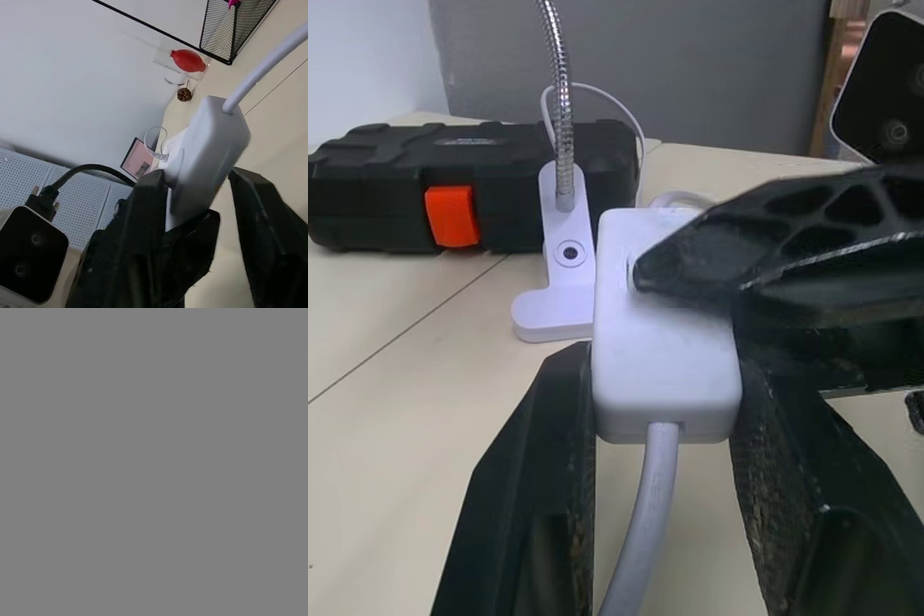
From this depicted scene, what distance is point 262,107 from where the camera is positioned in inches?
11.38

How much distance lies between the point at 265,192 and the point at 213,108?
0.098 ft

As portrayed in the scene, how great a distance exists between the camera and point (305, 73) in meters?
0.234

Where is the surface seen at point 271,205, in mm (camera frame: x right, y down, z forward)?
(32, 14, 67)

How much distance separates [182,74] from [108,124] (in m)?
0.504

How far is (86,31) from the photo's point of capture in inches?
27.78

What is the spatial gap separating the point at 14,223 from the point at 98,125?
0.947 meters

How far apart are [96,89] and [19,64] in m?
0.265

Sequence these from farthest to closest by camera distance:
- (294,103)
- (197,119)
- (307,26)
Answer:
(294,103), (197,119), (307,26)

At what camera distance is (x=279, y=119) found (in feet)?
0.815

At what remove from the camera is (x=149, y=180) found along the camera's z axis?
0.075 m

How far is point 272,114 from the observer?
26.5 cm

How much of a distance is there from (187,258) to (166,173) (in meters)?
0.031

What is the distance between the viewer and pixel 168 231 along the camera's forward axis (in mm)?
92

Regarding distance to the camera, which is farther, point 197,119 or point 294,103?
point 294,103

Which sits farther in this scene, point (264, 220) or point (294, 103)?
point (294, 103)

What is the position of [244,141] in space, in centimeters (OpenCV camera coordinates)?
(2.7, -0.4, 7.5)

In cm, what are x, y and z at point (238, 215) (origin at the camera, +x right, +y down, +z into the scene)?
(2.6, 1.9, 7.5)

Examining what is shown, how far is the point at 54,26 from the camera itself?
72.0cm

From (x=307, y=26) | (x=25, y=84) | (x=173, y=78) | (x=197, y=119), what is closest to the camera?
(x=307, y=26)

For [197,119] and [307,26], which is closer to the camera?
[307,26]

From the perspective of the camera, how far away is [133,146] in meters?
1.027

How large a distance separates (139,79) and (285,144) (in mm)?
636
